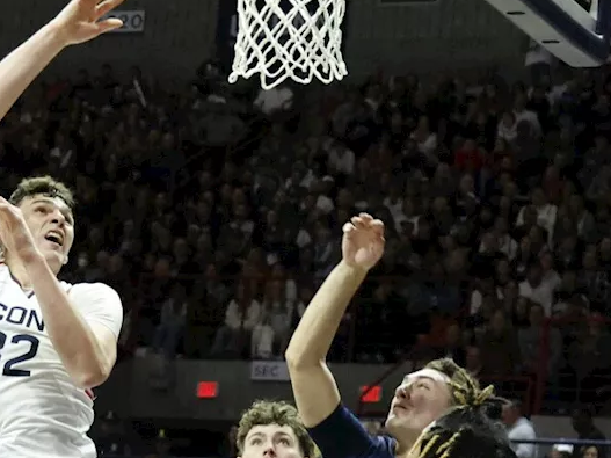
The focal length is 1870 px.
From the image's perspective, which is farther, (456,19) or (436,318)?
(456,19)

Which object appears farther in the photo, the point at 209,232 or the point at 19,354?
the point at 209,232

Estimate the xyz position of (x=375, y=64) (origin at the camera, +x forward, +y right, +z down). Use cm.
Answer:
(2455, 90, -214)

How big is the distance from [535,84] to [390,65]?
2.91 m

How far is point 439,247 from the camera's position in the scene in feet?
66.5

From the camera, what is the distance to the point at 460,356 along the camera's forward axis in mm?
18954

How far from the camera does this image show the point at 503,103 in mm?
21979

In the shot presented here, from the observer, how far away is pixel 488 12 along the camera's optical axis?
2404 centimetres

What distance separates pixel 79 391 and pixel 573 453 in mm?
10055

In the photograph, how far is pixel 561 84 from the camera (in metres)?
22.2

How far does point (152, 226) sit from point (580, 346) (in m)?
5.61

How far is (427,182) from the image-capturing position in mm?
20871

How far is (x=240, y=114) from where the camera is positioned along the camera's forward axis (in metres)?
23.4

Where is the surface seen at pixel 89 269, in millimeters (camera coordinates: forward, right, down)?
(21816, -2530, 475)

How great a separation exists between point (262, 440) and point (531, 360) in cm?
1224

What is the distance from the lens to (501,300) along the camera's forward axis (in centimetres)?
1899

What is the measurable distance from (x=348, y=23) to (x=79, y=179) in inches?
171

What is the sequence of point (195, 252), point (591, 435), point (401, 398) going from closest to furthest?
1. point (401, 398)
2. point (591, 435)
3. point (195, 252)

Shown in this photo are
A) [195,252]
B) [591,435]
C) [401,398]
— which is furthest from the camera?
[195,252]

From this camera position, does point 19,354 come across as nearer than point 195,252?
Yes

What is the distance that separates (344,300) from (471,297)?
1386cm

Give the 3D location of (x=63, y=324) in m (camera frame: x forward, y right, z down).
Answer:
(5.50, -0.72, 0.28)

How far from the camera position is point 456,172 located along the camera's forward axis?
21.0 metres
